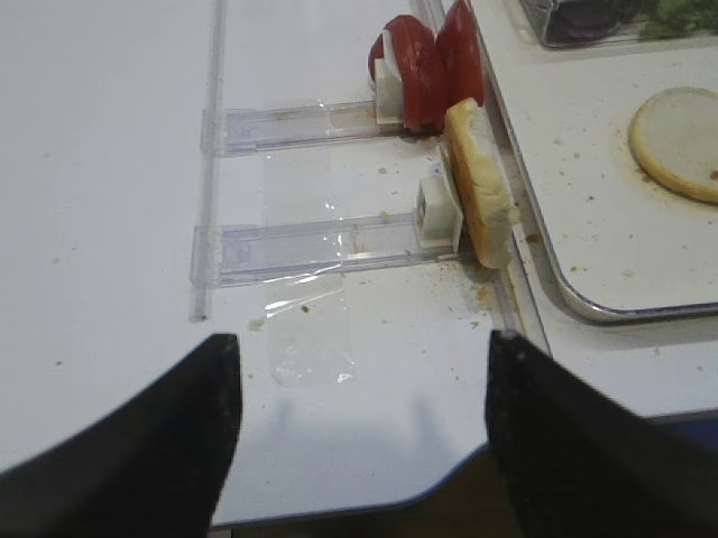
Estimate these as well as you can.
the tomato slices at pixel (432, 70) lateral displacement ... Right 4.6 centimetres.
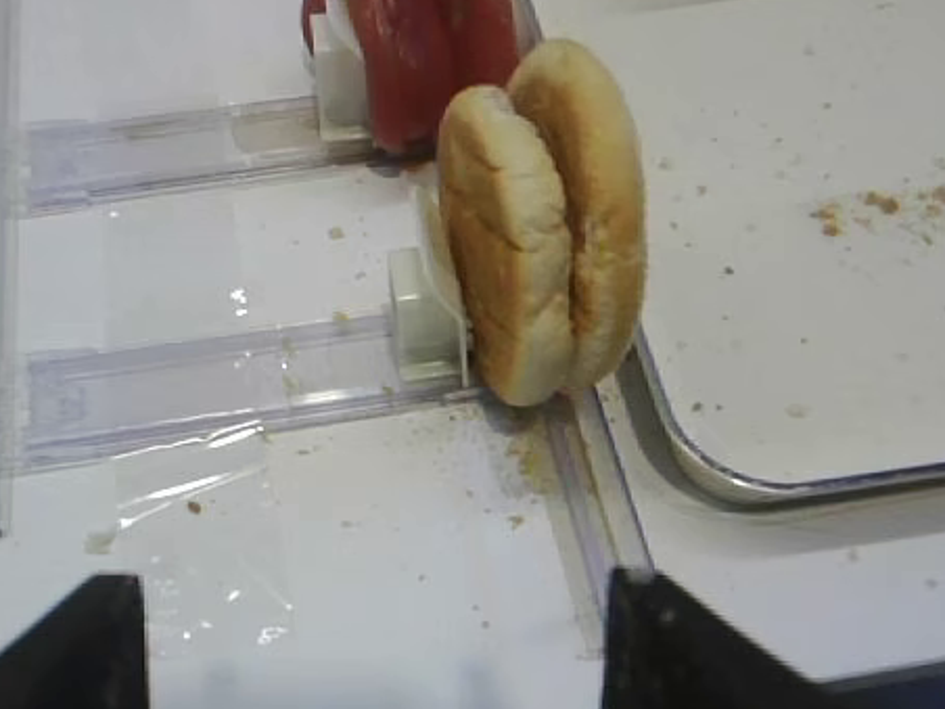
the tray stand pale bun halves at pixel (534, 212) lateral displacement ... Right 3.9 centimetres.
